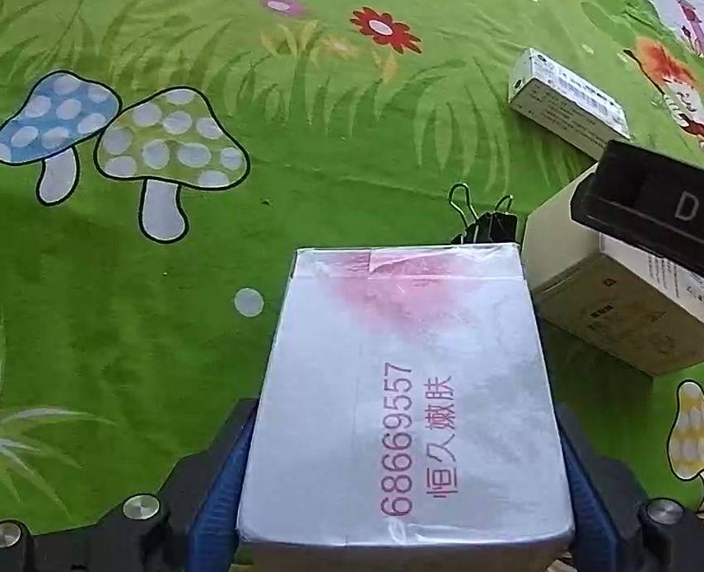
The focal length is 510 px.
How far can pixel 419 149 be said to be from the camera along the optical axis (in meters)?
0.224

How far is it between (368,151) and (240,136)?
0.055 meters

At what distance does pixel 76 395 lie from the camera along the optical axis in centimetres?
13.6

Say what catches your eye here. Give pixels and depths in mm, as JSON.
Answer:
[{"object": "silver-white box", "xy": [411, 388], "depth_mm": 104}, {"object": "green cartoon tablecloth", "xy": [81, 281], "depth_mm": 148}]

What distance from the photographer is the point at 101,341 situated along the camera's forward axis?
0.473ft

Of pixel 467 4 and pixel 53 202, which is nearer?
pixel 53 202

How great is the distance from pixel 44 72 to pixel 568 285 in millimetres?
230

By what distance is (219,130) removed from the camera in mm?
188

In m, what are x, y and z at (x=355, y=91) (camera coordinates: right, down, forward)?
(0.000, -0.090, 0.224)

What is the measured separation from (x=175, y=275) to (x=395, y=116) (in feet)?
0.416

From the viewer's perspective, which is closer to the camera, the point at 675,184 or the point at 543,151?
the point at 675,184

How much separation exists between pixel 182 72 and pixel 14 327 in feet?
0.401

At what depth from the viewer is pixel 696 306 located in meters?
0.177

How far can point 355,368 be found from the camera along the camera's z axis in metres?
0.109

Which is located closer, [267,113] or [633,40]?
[267,113]

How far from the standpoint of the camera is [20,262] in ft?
0.464

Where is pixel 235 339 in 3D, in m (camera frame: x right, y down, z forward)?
(-0.038, 0.017, 0.160)

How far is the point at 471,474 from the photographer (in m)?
0.090
